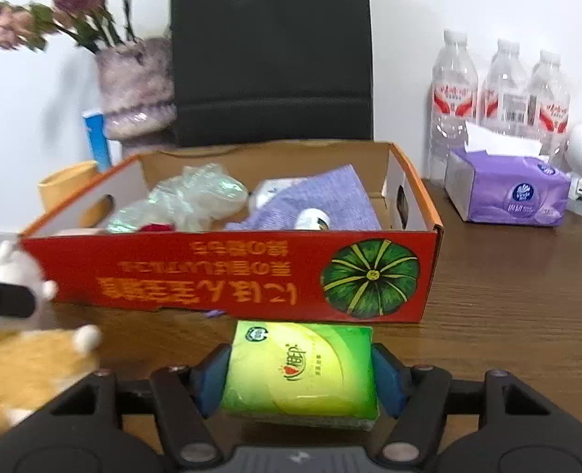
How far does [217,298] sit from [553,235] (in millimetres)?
374

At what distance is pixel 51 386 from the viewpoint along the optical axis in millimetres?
129

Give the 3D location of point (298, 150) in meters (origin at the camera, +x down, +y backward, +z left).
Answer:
(-0.102, -0.401, -0.008)

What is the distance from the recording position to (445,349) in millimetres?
196

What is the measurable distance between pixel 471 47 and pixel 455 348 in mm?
432

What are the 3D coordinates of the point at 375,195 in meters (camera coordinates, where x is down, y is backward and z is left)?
(-0.051, -0.413, -0.103)

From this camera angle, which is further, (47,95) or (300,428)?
(47,95)

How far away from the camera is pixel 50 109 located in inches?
24.75

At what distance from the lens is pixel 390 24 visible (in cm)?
41.6

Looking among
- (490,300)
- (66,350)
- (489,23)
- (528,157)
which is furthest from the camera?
(489,23)

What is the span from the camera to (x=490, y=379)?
77 mm

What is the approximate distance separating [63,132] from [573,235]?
96.6cm

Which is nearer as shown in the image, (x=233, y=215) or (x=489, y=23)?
(x=233, y=215)

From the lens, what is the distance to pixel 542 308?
8.59 inches

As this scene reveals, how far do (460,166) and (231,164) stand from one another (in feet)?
0.91

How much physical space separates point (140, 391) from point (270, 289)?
0.14 metres

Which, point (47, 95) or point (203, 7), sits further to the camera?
point (47, 95)

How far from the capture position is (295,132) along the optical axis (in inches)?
15.92

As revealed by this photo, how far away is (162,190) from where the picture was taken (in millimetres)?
351

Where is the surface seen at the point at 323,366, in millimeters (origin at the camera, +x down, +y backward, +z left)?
(49, -124, -12)

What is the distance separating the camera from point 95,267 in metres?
0.23

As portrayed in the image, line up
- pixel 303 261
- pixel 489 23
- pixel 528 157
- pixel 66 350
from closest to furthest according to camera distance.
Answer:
pixel 66 350 < pixel 303 261 < pixel 528 157 < pixel 489 23

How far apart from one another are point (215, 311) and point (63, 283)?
0.476ft
